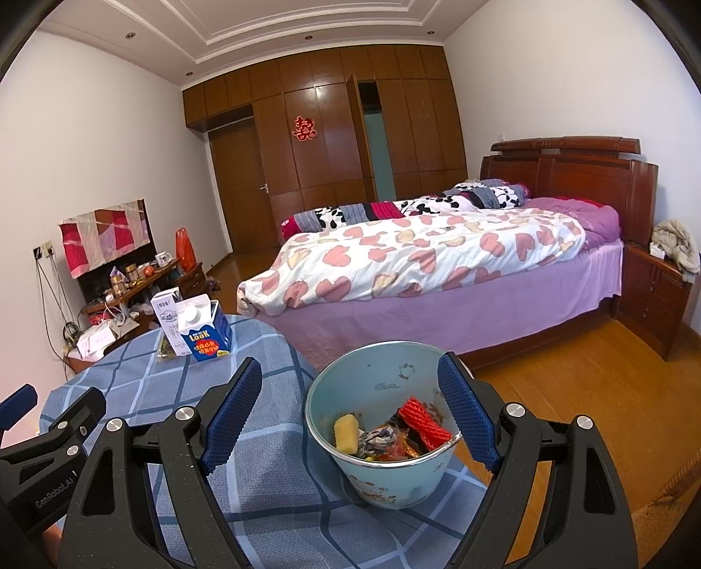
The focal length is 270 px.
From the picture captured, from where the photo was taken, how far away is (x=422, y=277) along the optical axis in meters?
0.86

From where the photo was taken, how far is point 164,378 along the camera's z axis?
1.286 ft

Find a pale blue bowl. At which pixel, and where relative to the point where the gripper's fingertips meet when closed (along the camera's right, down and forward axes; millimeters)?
[394,482], offset (54, 188, 120)

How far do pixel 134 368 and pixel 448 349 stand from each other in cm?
100.0

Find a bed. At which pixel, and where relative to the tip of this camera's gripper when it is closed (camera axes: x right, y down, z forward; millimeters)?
[438, 254], offset (310, -147, 746)

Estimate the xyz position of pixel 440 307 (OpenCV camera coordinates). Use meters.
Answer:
(0.322, 0.071, 0.897)

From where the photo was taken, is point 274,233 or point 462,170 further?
point 274,233

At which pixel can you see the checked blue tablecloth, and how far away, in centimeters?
(272, 495), 20.4 centimeters

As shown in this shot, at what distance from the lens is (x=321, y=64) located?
2611mm

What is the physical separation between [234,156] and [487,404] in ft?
14.12

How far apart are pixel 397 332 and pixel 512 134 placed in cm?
257.6

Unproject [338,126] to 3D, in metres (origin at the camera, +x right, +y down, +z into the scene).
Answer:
(-0.110, -2.012, 2.966)

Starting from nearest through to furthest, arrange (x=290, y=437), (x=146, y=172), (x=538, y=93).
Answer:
1. (x=290, y=437)
2. (x=538, y=93)
3. (x=146, y=172)

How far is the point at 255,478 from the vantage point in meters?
0.21

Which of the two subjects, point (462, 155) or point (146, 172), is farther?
point (462, 155)

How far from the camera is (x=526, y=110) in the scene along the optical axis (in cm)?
171.2

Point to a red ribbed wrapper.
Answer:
[423,423]

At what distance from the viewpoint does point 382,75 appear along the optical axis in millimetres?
2712

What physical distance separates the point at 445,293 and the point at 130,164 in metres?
2.71

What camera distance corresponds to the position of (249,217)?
3.82 m

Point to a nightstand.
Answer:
(653,298)

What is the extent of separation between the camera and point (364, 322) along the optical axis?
904 millimetres
